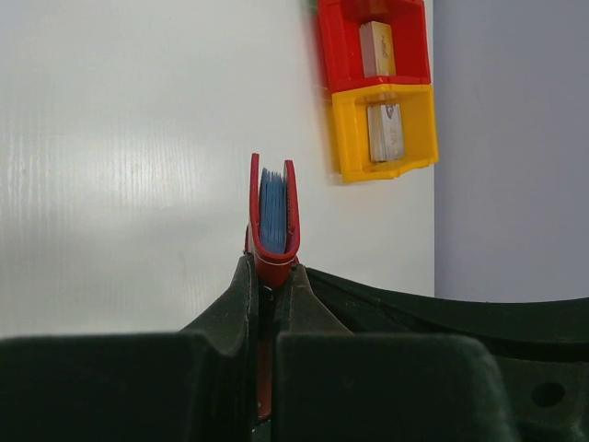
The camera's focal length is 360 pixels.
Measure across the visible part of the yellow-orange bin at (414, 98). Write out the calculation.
Real size ≈ 12.1 cm
Edge pixels: (381, 85), (390, 178)
Apparent size = √((390 - 381)² + (178 - 85)²) = 93 px
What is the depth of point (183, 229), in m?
0.363
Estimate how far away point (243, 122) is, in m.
0.410
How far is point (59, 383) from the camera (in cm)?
3.1
